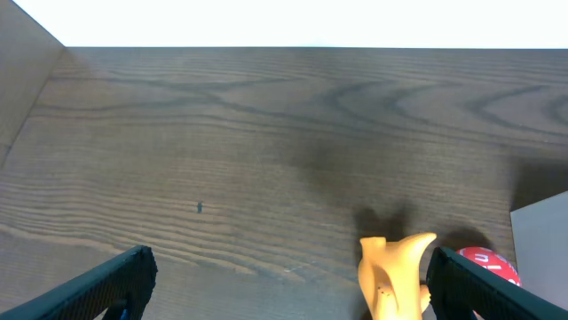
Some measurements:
Which way, and how far, should the hand shift sideways to be centered on the yellow toy in centimetres? Roughly is fine. Return JSON. Positive means right. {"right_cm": 10}
What forward distance along the gripper's axis separates the fingertips from the yellow toy in centimetres? Roughly is fine. Return JSON. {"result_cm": 11}
